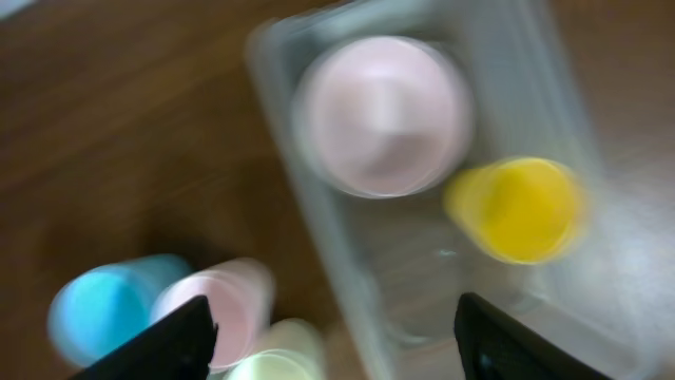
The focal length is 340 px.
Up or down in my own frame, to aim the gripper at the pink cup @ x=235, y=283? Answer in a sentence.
For pointing at the pink cup @ x=235, y=283, the required vertical shift in the end effector's frame is down.
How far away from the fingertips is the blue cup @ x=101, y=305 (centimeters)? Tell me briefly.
About 26.4 centimeters straight-line.
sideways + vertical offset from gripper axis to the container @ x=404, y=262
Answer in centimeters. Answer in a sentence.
It's 6.3 centimeters to the right and 13.6 centimeters down.
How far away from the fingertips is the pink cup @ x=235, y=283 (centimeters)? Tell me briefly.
About 19.8 centimeters straight-line.
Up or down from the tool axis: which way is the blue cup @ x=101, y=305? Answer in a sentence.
In the gripper's own frame, the vertical direction toward the blue cup @ x=101, y=305 is down.
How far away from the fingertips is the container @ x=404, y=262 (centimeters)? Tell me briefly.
About 24.9 centimeters straight-line.
